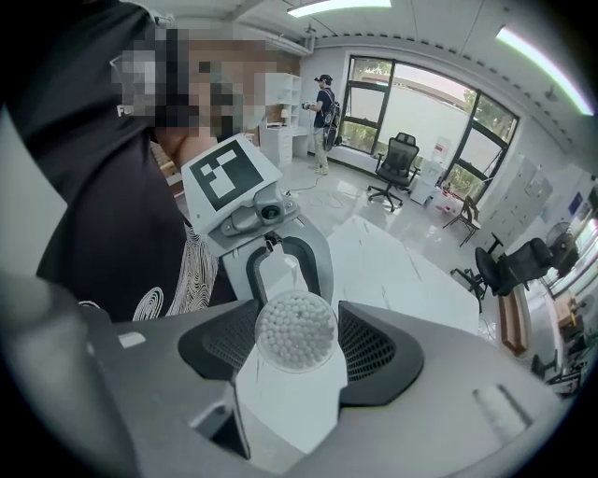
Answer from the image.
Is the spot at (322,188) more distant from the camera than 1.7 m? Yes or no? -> yes
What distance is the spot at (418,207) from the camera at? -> 2.15 m
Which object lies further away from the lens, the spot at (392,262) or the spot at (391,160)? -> the spot at (391,160)
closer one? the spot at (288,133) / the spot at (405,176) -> the spot at (405,176)
